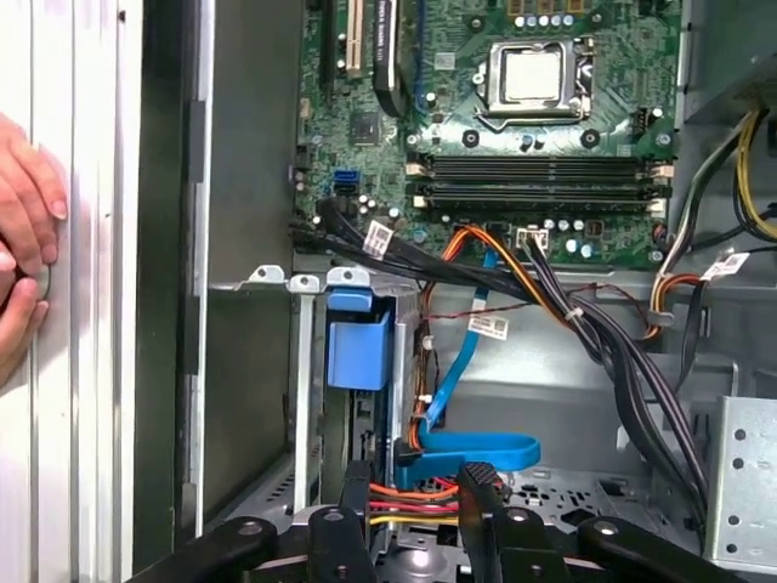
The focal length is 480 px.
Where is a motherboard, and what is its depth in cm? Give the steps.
Location: (516, 118)
Edge pixels: (299, 119), (675, 135)
Span in pixels = sqrt((675 - 299)^2 + (135 - 119)^2) = 376 px
Real span: about 24.6 cm
Distance from the camera = focal length * real span / span in pixels = 480 * 24.6 / 376 = 31.4 cm
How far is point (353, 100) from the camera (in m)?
0.332
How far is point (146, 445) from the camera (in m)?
0.190
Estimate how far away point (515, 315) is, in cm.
33.4
